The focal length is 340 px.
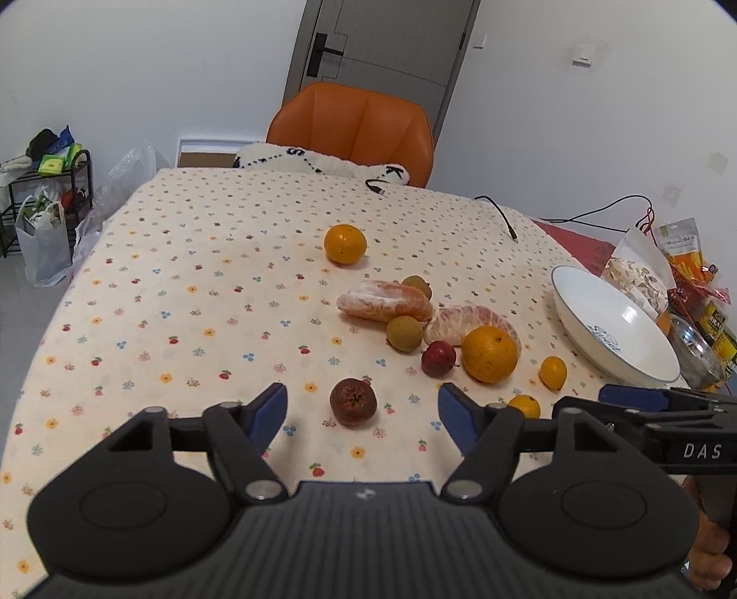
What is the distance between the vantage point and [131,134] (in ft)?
4.012

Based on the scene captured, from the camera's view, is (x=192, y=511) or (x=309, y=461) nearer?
(x=192, y=511)

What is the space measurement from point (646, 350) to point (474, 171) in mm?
1381

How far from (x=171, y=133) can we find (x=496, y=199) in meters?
1.558

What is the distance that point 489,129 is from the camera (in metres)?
1.368

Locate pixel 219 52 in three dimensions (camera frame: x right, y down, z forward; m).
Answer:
(-0.671, -1.173, 1.145)

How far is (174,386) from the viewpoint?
17.3 centimetres

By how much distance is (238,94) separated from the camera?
4.321 ft

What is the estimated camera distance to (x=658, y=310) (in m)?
0.418

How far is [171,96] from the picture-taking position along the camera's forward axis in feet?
3.918

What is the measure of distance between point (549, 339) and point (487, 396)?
0.432ft

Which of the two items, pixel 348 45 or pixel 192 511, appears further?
pixel 348 45

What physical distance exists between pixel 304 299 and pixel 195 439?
0.184 m

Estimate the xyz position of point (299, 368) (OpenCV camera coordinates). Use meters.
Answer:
(-0.041, 0.038, 0.210)

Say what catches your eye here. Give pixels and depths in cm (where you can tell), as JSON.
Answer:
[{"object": "orange chair", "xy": [353, 127], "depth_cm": 90.7}, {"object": "dark red wrinkled fruit", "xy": [353, 401], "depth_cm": 17.8}, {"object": "steel bowl", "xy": [696, 355]}, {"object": "flowered tablecloth", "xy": [194, 286], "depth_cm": 24.4}]

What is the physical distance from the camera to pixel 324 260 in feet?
1.048

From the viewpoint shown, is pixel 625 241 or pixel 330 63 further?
pixel 330 63

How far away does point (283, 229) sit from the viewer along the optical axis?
1.150ft
